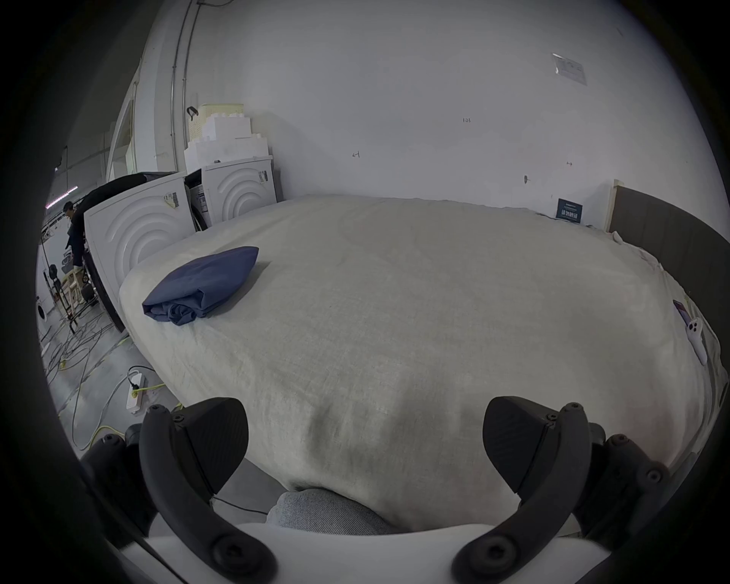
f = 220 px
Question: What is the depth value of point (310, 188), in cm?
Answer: 135.7 cm

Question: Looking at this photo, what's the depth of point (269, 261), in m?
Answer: 0.414 m

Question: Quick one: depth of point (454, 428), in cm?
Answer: 13.9 cm

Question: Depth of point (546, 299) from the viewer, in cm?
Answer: 26.3 cm

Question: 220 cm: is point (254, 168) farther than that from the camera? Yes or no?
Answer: no

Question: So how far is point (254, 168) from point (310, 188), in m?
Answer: 0.412 m

